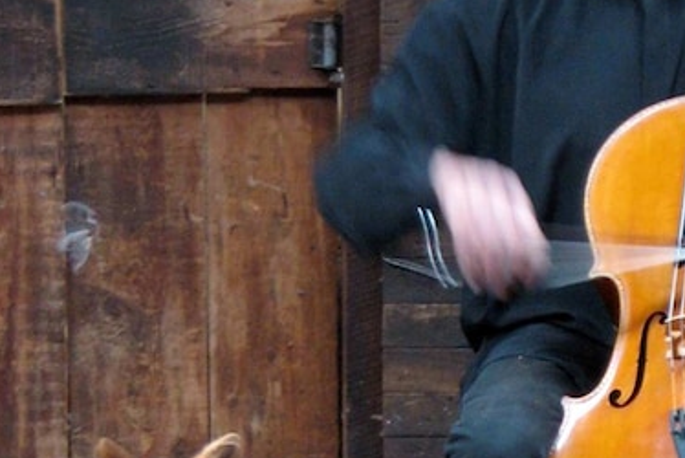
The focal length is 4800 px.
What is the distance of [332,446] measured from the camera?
8.89 metres

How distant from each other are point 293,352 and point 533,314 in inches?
94.7

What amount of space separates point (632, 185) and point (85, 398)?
9.45ft

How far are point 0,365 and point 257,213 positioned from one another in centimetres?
55

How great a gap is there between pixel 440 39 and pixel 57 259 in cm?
214

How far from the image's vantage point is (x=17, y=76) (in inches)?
343

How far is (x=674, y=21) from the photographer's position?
22.3ft

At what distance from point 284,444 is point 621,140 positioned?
2784 millimetres

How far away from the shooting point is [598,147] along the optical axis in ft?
21.8

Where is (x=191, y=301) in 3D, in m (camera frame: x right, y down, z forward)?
(-0.28, 0.13, 8.84)

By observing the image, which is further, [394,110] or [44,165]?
[44,165]

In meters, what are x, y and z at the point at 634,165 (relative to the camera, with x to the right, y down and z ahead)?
(0.37, -0.08, 6.12)

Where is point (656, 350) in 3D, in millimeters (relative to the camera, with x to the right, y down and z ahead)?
(383, 149, 5846)

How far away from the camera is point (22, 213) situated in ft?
28.8

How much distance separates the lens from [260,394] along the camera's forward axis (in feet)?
29.1

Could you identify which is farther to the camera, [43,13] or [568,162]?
[43,13]

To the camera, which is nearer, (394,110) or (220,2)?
(394,110)

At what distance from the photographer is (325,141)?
878 cm

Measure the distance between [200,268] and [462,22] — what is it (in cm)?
208

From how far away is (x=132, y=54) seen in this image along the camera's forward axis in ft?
28.7

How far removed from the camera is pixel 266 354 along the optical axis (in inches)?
349
